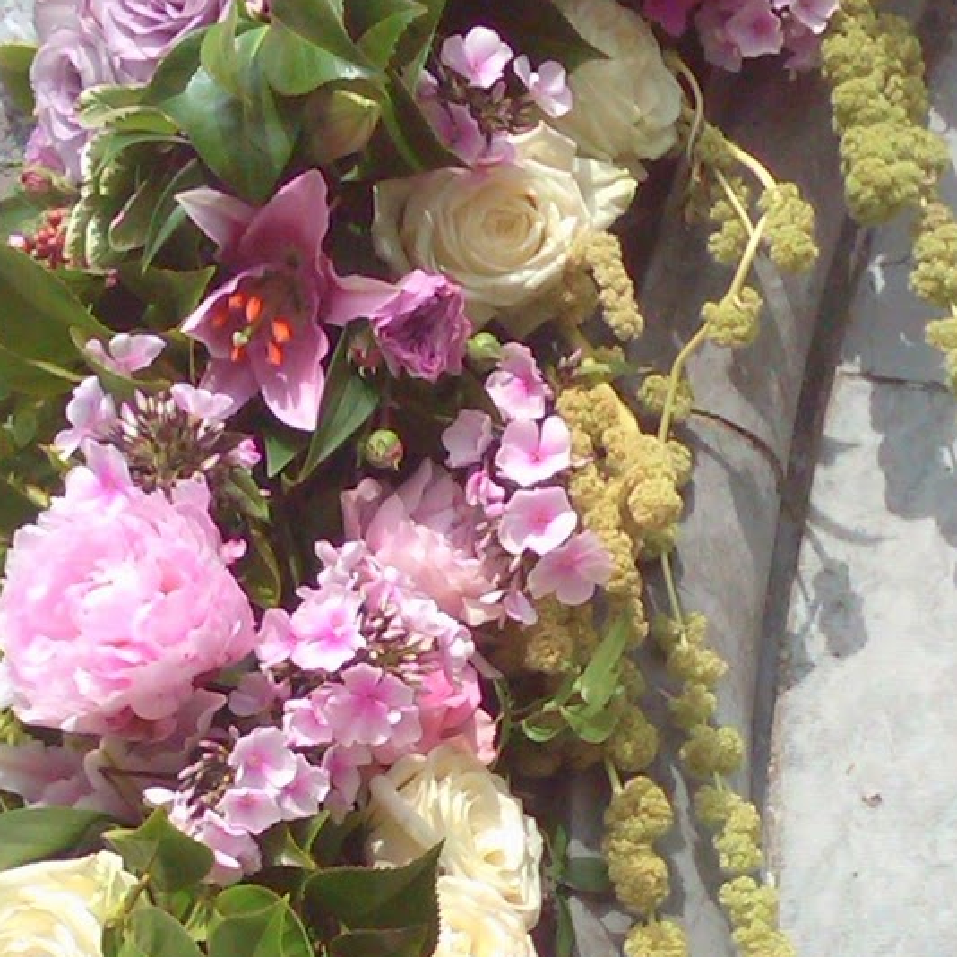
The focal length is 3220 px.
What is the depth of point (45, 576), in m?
1.077
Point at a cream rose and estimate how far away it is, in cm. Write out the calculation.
Pixel: (502, 223)
Opposite edges: (379, 250), (633, 192)
Size in pixels = √((633 - 379)² + (250 - 192)²) = 261 px
Actual size ≈ 9.3 cm
Depth = focal length · actual size / size in pixels = 3220 · 9.3 / 261 = 114.7 cm
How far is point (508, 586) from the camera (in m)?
1.142
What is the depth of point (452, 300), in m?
1.128
